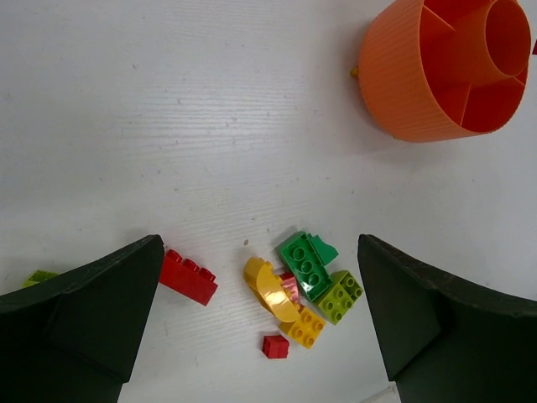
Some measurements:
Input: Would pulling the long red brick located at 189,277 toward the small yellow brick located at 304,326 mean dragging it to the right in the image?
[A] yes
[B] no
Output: A
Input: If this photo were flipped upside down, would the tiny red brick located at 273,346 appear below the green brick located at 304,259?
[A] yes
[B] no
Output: B
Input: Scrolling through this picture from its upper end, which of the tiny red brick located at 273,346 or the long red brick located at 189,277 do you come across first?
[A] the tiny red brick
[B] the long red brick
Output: B
